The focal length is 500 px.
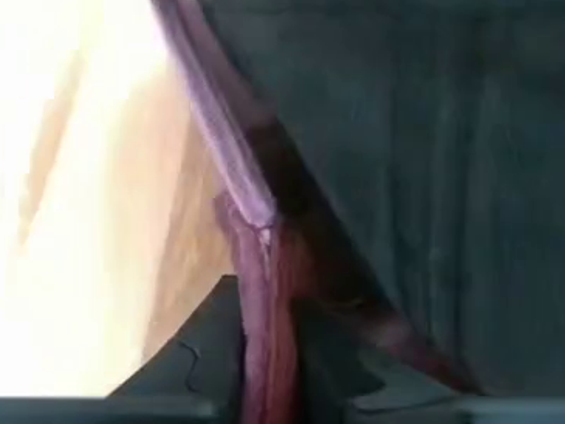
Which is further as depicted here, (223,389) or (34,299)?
(34,299)

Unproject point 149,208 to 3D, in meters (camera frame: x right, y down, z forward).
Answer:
(-0.047, -0.001, 0.171)

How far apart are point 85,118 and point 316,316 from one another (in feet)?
0.441

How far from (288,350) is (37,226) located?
11.6 cm

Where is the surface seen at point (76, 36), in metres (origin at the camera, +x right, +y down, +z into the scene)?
(-0.084, -0.072, 0.194)

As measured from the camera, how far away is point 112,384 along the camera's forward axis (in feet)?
0.483

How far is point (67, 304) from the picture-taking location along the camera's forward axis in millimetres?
153

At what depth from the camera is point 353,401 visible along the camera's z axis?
61mm

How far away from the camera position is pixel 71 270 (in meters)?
0.158

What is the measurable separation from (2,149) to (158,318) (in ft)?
0.277

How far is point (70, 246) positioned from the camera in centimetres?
16.0

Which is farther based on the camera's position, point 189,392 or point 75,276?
point 75,276

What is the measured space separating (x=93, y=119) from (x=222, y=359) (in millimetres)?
140

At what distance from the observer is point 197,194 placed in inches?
6.94

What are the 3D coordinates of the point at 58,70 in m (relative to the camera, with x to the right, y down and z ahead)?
(-0.088, -0.056, 0.186)

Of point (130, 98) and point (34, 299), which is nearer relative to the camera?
point (34, 299)

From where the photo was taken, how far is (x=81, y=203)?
16.7 cm

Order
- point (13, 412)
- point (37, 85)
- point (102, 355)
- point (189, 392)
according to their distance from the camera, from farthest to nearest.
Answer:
1. point (37, 85)
2. point (102, 355)
3. point (189, 392)
4. point (13, 412)

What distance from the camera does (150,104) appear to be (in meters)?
0.187

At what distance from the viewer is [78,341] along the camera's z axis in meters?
0.150

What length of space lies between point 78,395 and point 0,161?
0.283 ft

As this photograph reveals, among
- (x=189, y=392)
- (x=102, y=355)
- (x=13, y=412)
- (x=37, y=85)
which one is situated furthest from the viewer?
(x=37, y=85)

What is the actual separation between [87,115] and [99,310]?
7.5 centimetres
